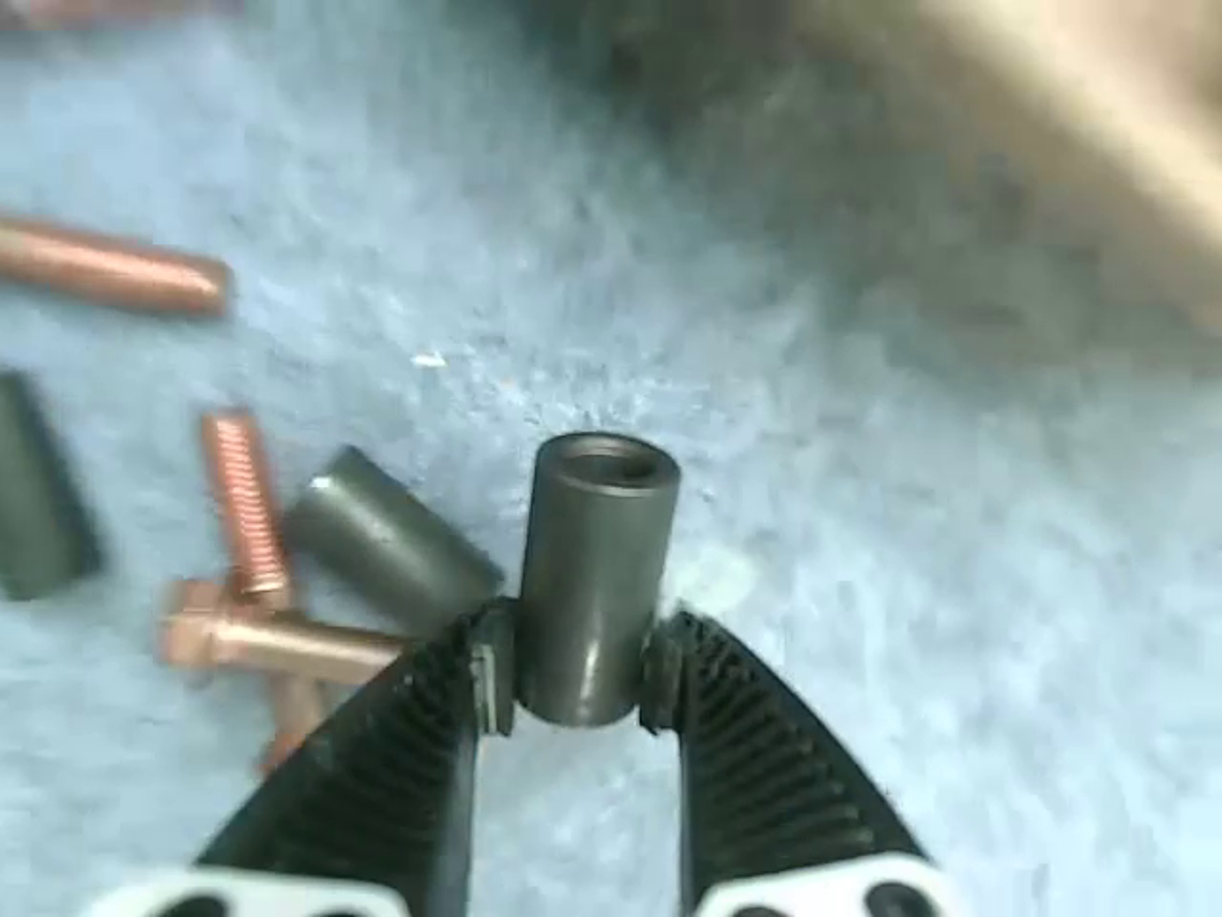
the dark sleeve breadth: 2 centimeters
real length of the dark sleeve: 4 centimeters
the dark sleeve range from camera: 10 centimeters
